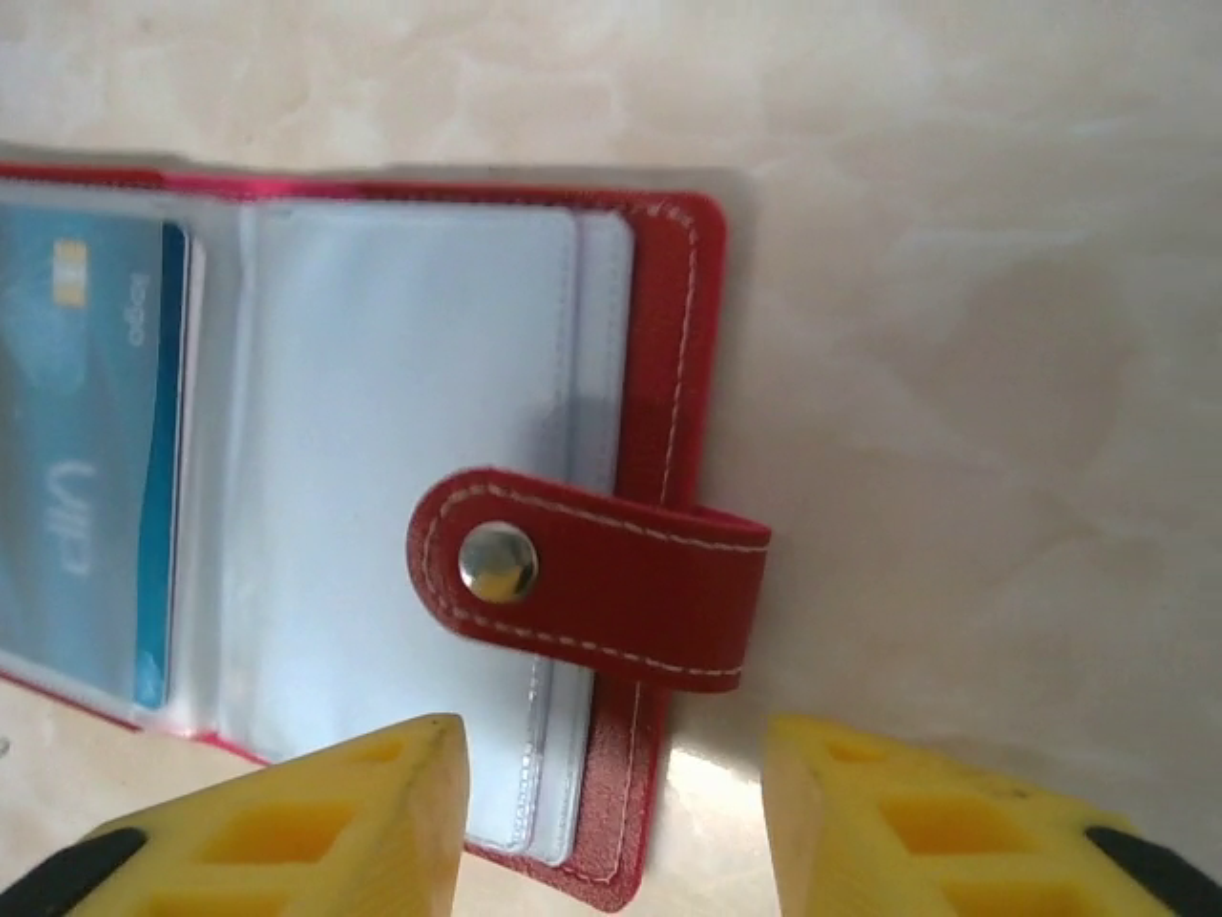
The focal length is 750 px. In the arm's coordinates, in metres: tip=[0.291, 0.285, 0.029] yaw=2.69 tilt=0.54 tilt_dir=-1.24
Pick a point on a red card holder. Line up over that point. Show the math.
Red card holder: at (646, 587)
Where the gripper would land: (657, 704)
Error right in the image: about 0.004 m
Error up in the image: about 0.021 m
Image right, in the arm's axes = (cos(yaw), sin(yaw)) = (cos(2.69), sin(2.69)) = (-0.900, 0.436)
Image up, in the arm's axes = (-sin(yaw), cos(yaw)) = (-0.436, -0.900)
Move = error right * image right + error up * image up = 0.004 * (-0.900, 0.436) + 0.021 * (-0.436, -0.900) = (-0.013, -0.017) m
Target = tip + move = (0.291, 0.285) + (-0.013, -0.017) = (0.278, 0.268) m
Length of the move = sqrt((-0.013)^2 + (-0.017)^2) = 0.021 m
Lined up to begin with (within 0.02 m)? 0.021 >= 0.02, so no
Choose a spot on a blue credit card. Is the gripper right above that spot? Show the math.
Blue credit card: at (90, 281)
Where the gripper would land: (657, 704)
Error right in the image: about -0.099 m
Error up in the image: about 0.065 m
Image right, in the arm's axes = (cos(yaw), sin(yaw)) = (cos(2.69), sin(2.69)) = (-0.900, 0.436)
Image up, in the arm's axes = (-sin(yaw), cos(yaw)) = (-0.436, -0.900)
Move = error right * image right + error up * image up = -0.099 * (-0.900, 0.436) + 0.065 * (-0.436, -0.900) = (0.061, -0.102) m
Target = tip + move = (0.291, 0.285) + (0.061, -0.102) = (0.352, 0.183) m
Length of the move = sqrt(0.061^2 + (-0.102)^2) = 0.119 m
Lined up (within 0.02 m)? 0.119 >= 0.02, so no
